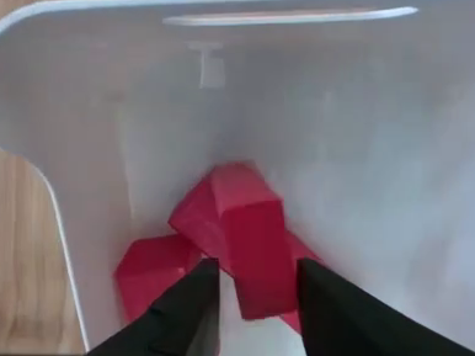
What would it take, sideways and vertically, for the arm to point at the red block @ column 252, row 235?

0.004 meters left and 0.014 meters up, then it's aligned.

